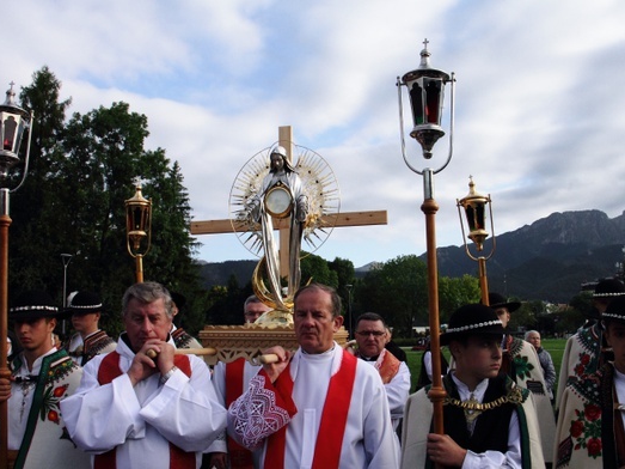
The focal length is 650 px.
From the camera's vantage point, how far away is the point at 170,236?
95.8 ft

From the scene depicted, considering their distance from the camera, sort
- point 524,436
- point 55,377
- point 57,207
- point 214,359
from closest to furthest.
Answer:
point 524,436, point 55,377, point 214,359, point 57,207

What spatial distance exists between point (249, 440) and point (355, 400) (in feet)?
2.12

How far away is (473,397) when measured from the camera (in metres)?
3.48

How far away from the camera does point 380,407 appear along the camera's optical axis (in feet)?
12.2

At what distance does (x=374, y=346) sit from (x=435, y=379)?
2854 mm

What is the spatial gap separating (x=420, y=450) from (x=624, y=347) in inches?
55.2

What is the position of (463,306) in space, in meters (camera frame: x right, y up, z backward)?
(0.82, -0.39, -3.49)

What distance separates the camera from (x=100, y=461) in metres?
3.46

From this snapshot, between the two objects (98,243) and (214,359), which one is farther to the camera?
(98,243)

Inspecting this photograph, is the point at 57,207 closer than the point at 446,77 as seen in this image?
No

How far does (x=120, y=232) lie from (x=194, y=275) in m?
9.38

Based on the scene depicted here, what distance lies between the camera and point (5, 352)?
4.40m

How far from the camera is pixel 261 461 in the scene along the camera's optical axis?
362 cm

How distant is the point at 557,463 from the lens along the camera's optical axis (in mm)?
3961

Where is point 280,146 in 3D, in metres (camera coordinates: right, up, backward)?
(-0.38, 1.04, -7.64)

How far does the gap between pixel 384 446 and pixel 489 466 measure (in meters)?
0.63

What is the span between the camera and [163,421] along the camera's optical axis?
3.35m

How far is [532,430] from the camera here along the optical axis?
132 inches

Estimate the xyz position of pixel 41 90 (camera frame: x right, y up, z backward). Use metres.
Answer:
(-12.72, 6.76, -30.83)

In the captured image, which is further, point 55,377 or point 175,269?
point 175,269

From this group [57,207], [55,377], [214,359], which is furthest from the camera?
[57,207]

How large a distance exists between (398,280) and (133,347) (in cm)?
7671
